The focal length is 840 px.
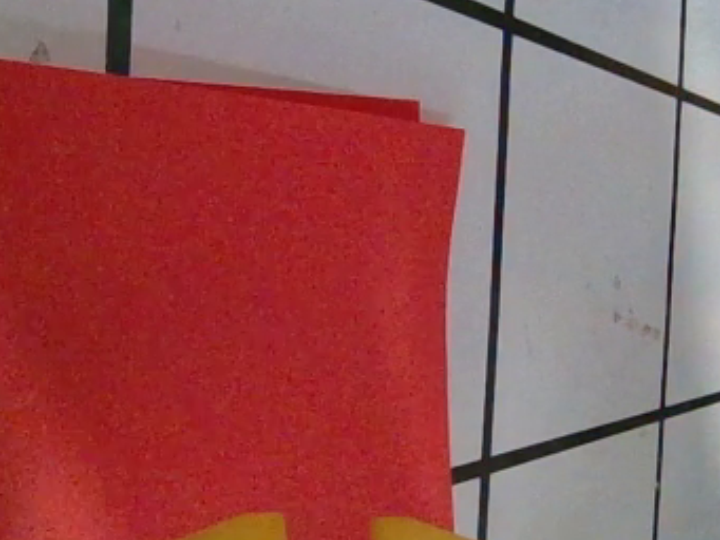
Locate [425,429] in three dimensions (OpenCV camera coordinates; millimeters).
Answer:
(13, 32, 169)

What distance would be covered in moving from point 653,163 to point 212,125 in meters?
0.167

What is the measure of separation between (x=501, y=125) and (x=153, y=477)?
0.110 metres

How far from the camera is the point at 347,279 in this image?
0.149m

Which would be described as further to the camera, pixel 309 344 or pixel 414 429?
pixel 414 429

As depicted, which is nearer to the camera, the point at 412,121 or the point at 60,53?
the point at 60,53

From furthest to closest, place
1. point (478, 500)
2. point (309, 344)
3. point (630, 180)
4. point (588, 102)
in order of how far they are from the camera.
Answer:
1. point (630, 180)
2. point (588, 102)
3. point (478, 500)
4. point (309, 344)

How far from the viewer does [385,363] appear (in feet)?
0.522

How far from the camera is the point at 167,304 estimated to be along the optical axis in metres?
0.123

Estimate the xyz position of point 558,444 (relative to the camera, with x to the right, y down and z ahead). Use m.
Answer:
(0.051, 0.044, 0.218)

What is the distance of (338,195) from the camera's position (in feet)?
0.482

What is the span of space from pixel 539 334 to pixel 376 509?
0.224 ft

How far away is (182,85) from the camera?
0.399 ft

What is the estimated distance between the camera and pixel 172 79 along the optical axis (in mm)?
121

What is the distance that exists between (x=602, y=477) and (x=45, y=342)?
0.577 ft

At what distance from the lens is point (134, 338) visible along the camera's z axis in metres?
0.119

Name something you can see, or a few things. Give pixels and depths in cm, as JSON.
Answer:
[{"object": "flat paper", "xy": [214, 334], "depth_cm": 13.0}]

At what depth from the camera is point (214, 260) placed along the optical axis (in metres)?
0.129
